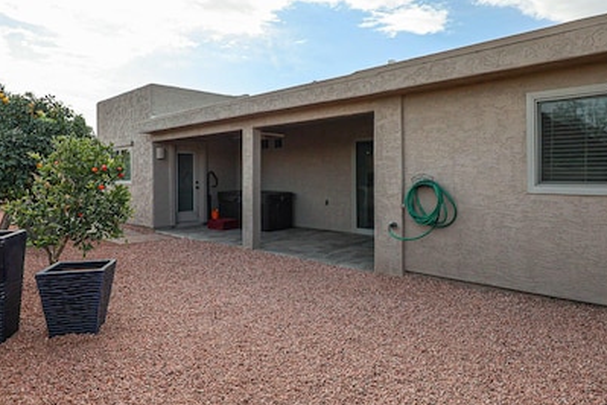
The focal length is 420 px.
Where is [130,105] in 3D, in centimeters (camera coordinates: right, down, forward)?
(-508, -285, 1216)

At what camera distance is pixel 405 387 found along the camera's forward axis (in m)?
2.92

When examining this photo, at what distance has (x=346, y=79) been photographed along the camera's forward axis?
20.3 ft

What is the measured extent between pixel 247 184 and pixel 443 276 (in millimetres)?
4130

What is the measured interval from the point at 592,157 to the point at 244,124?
19.2 feet

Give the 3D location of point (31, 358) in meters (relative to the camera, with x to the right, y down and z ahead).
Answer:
(-2.12, 1.21, 3.36)

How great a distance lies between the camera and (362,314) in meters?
4.49

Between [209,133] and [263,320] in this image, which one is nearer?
[263,320]

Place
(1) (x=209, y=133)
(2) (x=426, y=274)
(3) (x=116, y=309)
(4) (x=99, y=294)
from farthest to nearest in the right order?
1. (1) (x=209, y=133)
2. (2) (x=426, y=274)
3. (3) (x=116, y=309)
4. (4) (x=99, y=294)

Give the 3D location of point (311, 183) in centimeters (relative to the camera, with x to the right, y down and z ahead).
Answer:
(19, -51, 1082)

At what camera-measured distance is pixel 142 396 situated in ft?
9.14

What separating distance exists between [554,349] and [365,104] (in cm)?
399

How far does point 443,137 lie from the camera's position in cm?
551

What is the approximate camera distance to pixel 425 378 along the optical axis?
3056 mm

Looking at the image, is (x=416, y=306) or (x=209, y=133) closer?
(x=416, y=306)

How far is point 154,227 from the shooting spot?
1111 centimetres

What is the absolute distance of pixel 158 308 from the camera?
464 cm

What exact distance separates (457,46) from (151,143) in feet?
28.1

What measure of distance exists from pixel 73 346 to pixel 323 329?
7.05ft

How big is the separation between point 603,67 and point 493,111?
3.75 feet

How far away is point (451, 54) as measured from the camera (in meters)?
5.03

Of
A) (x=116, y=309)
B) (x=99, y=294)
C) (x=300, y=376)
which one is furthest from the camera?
(x=116, y=309)
